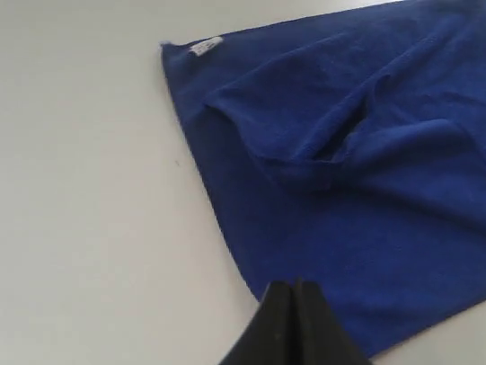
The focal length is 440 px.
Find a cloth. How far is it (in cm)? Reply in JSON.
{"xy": [384, 147], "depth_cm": 36.1}
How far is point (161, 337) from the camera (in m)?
0.295
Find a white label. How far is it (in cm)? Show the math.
Pixel: (200, 48)
Endpoints: (193, 52), (222, 37)
Size in the image = √((222 − 193)² + (52 − 37)²) = 33 px
Physical size ≈ 2.9 cm
Distance from the camera = focal length × physical size ÷ size in the image = 440 × 2.9 ÷ 33 = 38.7 cm
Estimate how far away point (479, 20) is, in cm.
44.9
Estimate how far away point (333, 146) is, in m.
0.366
